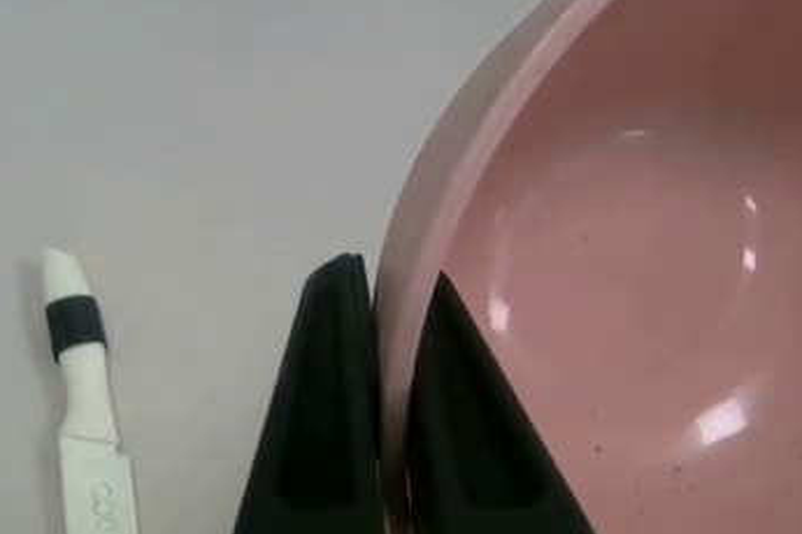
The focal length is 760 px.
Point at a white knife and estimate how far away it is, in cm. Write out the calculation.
Position in the image: (89, 493)
Edges: (61, 480), (130, 472)
Size in the image = √((130 - 61)² + (480 - 472)²) = 69 px
Physical size ≈ 2.6 cm
Depth = focal length × physical size / size in the image = 760 × 2.6 / 69 = 28.6 cm
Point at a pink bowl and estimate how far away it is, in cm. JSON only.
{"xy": [747, 300], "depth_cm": 15.7}
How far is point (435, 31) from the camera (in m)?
0.65
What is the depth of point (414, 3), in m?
0.67
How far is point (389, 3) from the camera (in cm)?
65.9
